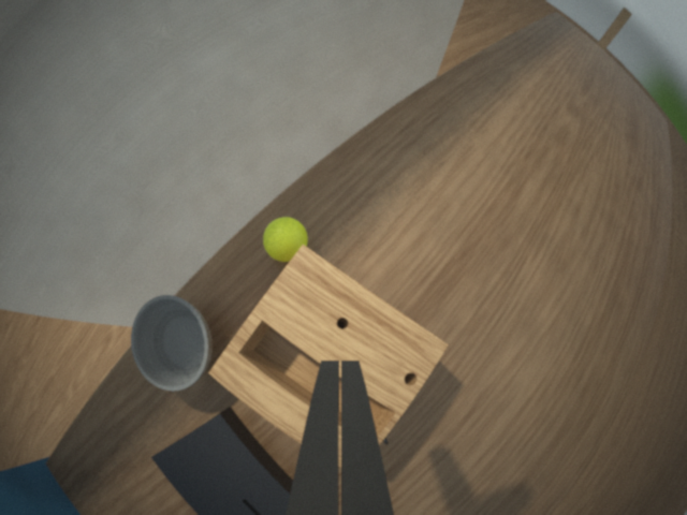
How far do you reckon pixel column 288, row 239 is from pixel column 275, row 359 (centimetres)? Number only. 10.5
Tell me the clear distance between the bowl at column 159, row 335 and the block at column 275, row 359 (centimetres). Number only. 1.7
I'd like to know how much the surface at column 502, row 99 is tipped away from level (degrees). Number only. 0
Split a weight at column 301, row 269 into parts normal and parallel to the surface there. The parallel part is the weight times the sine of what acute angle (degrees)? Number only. 0
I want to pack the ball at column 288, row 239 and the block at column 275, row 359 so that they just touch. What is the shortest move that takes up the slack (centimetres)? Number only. 1.0
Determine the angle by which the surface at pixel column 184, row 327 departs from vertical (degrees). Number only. 90
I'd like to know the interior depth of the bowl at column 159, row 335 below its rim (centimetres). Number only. 3.6
